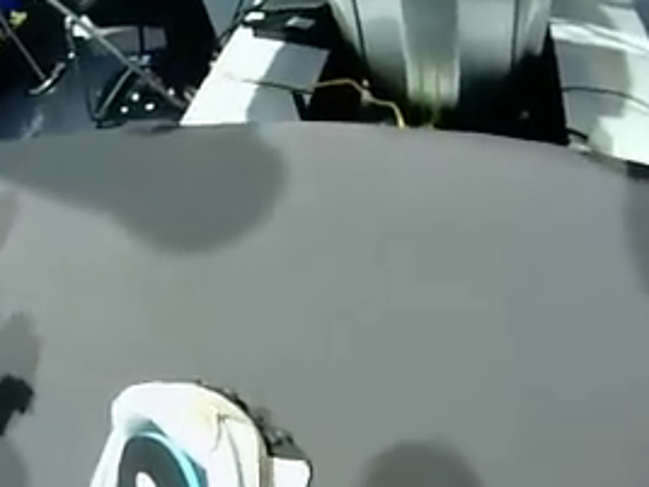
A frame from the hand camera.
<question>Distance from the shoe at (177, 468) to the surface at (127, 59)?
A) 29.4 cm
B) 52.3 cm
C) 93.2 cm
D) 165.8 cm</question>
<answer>D</answer>
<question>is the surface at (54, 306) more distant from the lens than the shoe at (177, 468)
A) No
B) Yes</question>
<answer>B</answer>
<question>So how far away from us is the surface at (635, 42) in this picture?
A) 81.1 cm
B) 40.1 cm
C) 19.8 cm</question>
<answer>A</answer>
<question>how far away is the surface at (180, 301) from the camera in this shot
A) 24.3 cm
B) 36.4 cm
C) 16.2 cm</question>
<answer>B</answer>
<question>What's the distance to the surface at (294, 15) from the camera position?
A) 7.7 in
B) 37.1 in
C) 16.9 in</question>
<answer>B</answer>
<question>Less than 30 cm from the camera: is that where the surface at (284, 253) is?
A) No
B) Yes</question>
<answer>A</answer>
